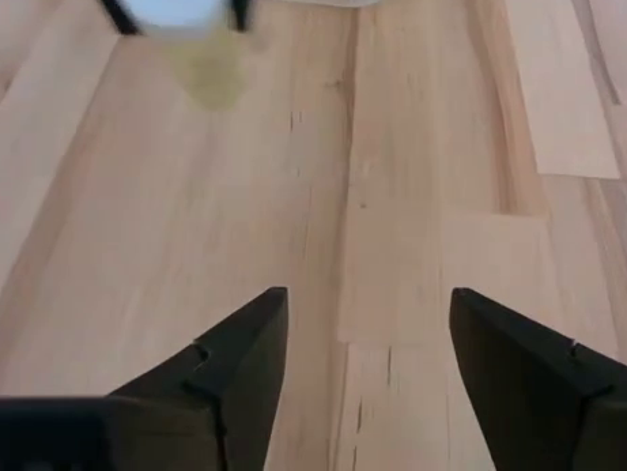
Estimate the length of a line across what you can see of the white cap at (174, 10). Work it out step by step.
Actual size ≈ 2.3 cm
Edge pixels: (125, 10), (223, 10)
Size in pixels = 223 − 125 = 98 px
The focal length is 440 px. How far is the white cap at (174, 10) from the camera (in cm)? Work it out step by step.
Distance from the camera = focal length × actual size / size in pixels = 440 × 2.3 / 98 = 10.3 cm
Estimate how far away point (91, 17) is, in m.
0.26
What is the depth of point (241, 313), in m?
0.09
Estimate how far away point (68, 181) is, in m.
0.20
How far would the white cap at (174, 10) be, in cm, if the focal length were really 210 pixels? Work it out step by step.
Distance from the camera = focal length × actual size / size in pixels = 210 × 2.3 / 98 = 4.9 cm
